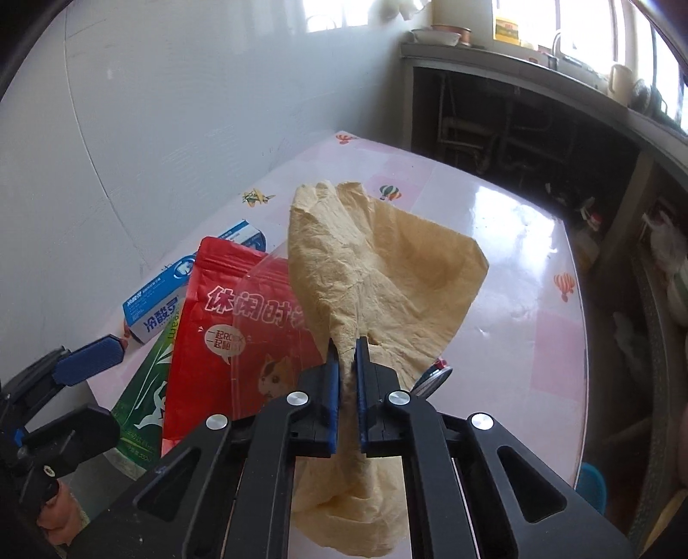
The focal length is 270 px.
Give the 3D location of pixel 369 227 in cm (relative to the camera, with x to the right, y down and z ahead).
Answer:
(1.2, -3.8, 17.8)

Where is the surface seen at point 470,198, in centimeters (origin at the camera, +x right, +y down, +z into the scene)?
(19.9, -14.2, 39.5)

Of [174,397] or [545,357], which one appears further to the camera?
[545,357]

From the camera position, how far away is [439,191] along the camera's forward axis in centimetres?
41.0

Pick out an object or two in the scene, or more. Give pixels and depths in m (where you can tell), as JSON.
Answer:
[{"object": "crumpled tan paper", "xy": [379, 267]}, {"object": "blue bin", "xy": [591, 482]}, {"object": "pink table", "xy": [516, 301], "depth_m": 0.253}]

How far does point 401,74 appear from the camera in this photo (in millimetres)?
836

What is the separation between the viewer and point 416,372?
0.430 feet

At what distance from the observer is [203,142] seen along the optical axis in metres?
0.365

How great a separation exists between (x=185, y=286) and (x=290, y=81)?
0.498 metres

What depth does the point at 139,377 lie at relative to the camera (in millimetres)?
160

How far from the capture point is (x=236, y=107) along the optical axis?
0.386 m

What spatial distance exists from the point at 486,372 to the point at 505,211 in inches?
11.31

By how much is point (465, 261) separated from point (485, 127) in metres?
1.425

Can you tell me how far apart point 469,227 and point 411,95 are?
0.932 m

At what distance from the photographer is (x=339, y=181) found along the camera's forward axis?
0.440 metres

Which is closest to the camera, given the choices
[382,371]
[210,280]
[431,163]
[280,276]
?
[382,371]

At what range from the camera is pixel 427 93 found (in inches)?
40.15

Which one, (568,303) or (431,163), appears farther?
(431,163)
